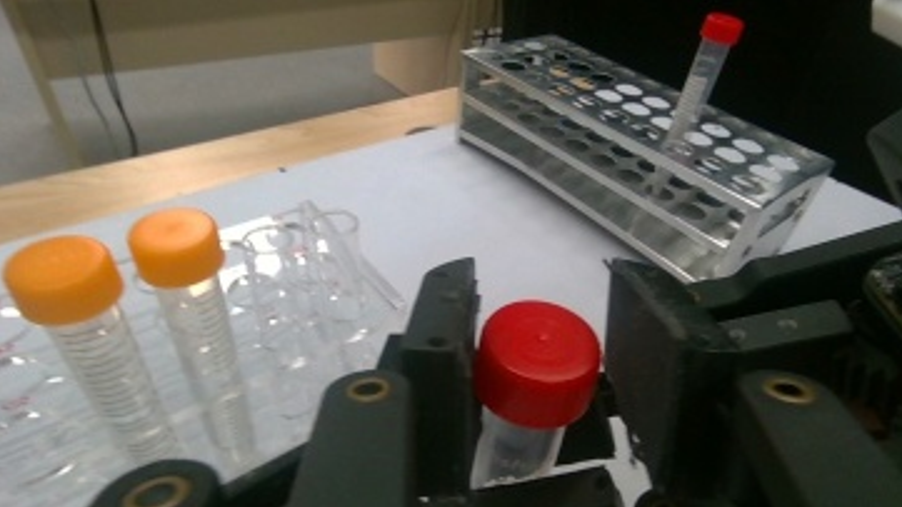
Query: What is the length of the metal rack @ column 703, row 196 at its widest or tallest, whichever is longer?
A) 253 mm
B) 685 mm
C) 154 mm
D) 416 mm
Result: A
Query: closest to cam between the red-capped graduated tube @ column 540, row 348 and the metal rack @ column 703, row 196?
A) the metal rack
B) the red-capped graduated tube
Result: B
